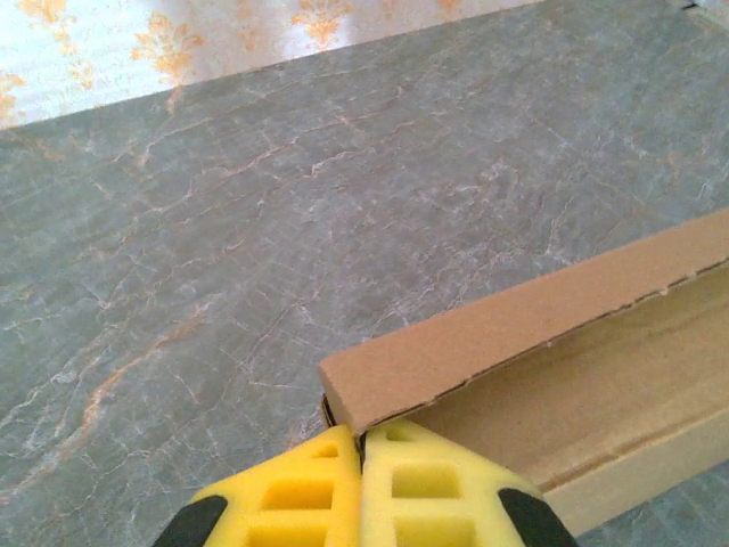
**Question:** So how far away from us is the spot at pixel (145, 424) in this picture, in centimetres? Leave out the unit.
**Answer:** 23.7

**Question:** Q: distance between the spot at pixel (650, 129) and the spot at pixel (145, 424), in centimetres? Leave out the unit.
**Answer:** 44.2

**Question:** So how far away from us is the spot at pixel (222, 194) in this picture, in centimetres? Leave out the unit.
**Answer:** 33.3

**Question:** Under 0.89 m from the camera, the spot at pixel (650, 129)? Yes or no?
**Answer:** Yes

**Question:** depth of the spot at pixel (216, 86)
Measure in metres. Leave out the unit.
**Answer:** 0.411

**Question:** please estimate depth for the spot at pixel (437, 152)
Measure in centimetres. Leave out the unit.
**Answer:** 36.1

